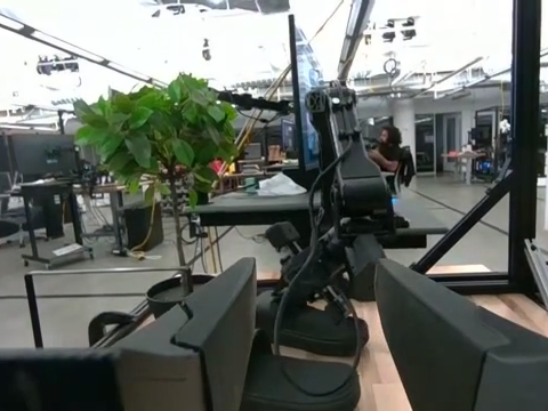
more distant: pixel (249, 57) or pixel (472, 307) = Pixel (249, 57)
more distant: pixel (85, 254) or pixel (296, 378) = Pixel (85, 254)
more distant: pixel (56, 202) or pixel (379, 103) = Pixel (379, 103)
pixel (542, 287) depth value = 0.64 meters
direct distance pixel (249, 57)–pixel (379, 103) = 1.75 meters
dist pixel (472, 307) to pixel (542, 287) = 0.73 meters
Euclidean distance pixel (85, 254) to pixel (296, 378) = 4.01 meters
